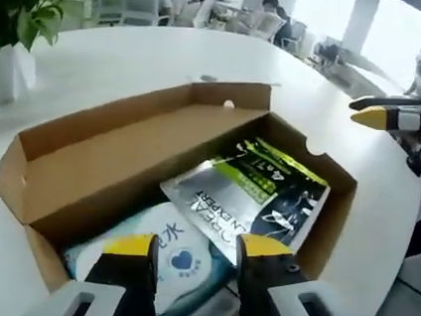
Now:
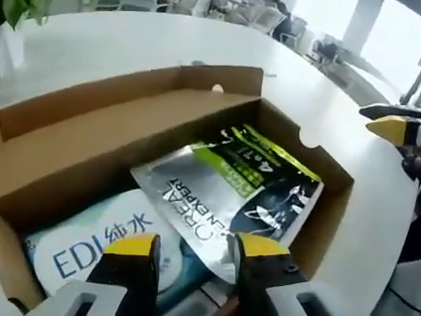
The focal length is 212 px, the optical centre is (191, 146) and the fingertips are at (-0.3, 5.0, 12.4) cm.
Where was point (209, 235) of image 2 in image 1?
[233, 238]
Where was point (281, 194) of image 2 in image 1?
[292, 199]
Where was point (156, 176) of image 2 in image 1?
[183, 189]
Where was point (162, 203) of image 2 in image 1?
[190, 213]
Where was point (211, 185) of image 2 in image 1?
[230, 194]
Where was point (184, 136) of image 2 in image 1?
[204, 152]
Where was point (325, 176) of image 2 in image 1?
[331, 180]
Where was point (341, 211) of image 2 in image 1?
[346, 211]
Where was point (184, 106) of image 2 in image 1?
[200, 123]
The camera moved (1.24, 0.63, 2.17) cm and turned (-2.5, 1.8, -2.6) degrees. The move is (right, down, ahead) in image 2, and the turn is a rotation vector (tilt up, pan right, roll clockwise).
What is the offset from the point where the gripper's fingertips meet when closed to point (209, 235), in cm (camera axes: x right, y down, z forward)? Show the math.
Same point in image 1: (233, 238)
Lens distortion: too large to triangulate
Estimated depth ≈ 13.3 cm
Right of the camera ≈ 1.2 cm
Down from the camera ≈ 6.0 cm
Offset = (right, down, depth) - fingertips = (1.2, 6.0, 13.3) - (-0.3, 5.0, 12.4) = (1.5, 1.0, 0.9) cm
If I closed now, would that point be between the fingertips? maybe
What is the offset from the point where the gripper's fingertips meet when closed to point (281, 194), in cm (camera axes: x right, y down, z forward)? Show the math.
Same point in image 1: (292, 199)
Lens distortion: too large to triangulate
Estimated depth ≈ 17.6 cm
Right of the camera ≈ 8.1 cm
Down from the camera ≈ 4.3 cm
Offset = (right, down, depth) - fingertips = (8.1, 4.3, 17.6) - (-0.3, 5.0, 12.4) = (8.4, -0.7, 5.2) cm
If I closed now, would that point be between the fingertips? no
